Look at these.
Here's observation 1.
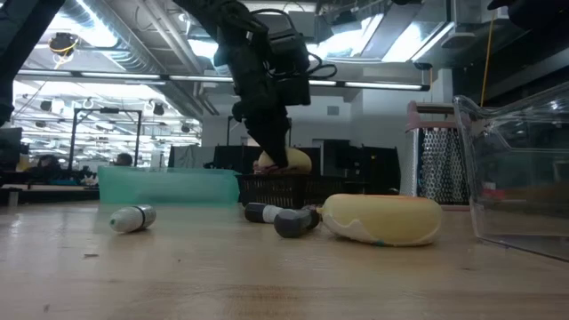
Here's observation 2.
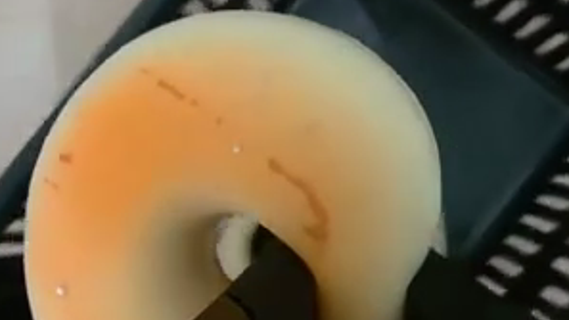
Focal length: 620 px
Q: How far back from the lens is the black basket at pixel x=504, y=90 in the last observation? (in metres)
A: From the lens, the black basket at pixel x=504, y=90 in the last observation is about 0.180 m away.
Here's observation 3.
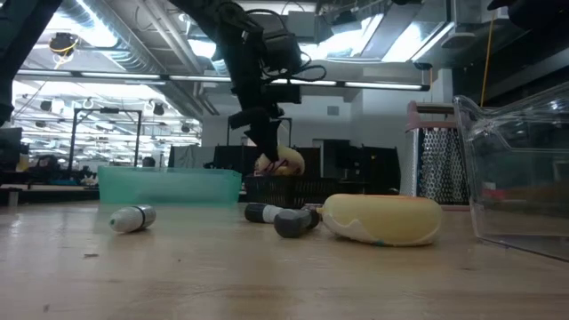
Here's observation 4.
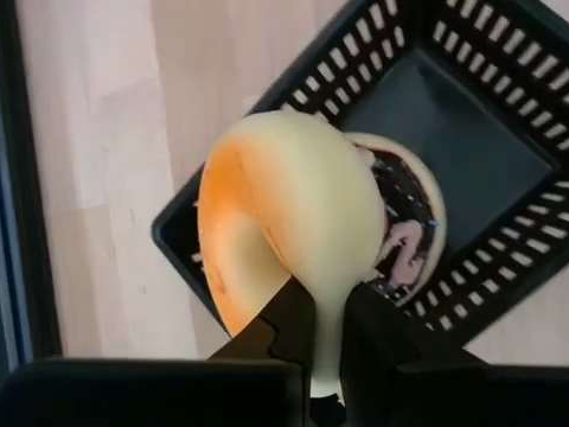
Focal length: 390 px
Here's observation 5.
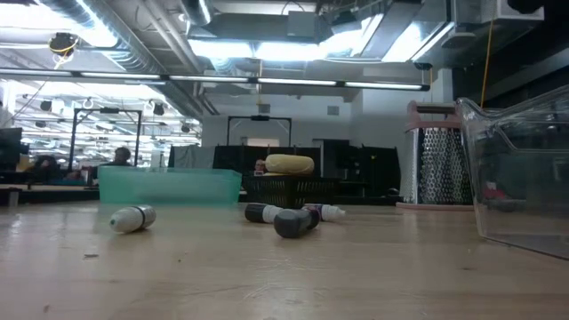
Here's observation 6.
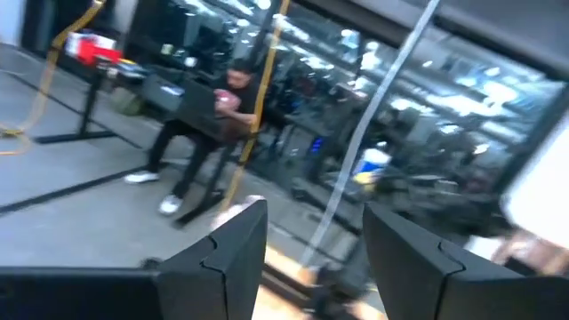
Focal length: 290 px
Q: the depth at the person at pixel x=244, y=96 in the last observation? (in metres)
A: From the lens, the person at pixel x=244, y=96 in the last observation is about 2.751 m away.
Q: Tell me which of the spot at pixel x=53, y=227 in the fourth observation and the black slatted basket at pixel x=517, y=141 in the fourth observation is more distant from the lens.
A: Of the spot at pixel x=53, y=227 in the fourth observation and the black slatted basket at pixel x=517, y=141 in the fourth observation, the camera is farther from the spot at pixel x=53, y=227 in the fourth observation.
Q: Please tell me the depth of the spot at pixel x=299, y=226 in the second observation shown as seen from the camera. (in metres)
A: The z-distance from the camera to the spot at pixel x=299, y=226 in the second observation shown is 0.083 m.
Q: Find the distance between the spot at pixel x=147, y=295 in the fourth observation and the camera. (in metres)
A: The camera depth at the spot at pixel x=147, y=295 in the fourth observation is 0.231 m.
